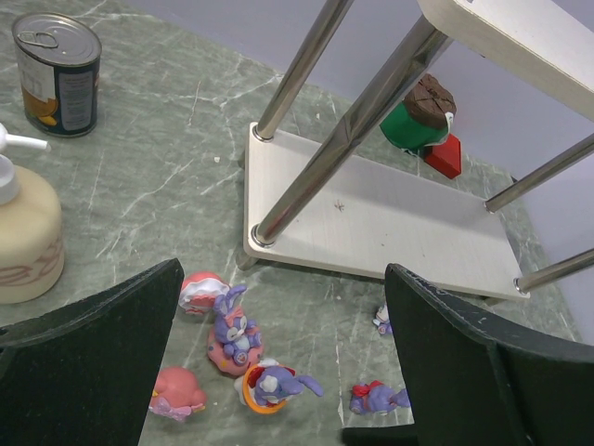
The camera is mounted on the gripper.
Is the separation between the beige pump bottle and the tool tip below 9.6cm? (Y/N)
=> N
